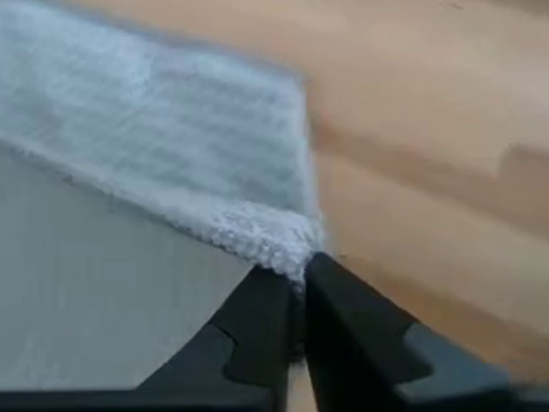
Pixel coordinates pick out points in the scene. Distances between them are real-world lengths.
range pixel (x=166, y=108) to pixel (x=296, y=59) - 5.1 centimeters.
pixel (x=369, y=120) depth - 19.2 centimeters.
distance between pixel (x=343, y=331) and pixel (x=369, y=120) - 12.7 centimeters.
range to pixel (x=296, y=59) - 20.0 centimeters.
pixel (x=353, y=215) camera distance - 18.8 centimeters.
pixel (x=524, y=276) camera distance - 17.4 centimeters.
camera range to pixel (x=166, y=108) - 20.1 centimeters.
